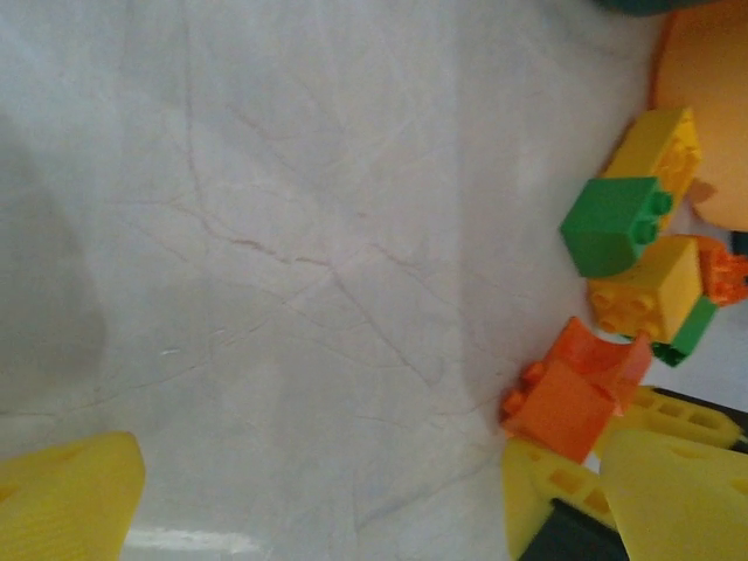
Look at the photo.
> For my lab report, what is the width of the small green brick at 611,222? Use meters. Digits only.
0.034
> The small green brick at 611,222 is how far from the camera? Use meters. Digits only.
0.179
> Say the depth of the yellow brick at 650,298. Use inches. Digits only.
7.6
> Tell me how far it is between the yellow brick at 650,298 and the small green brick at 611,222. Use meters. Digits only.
0.041
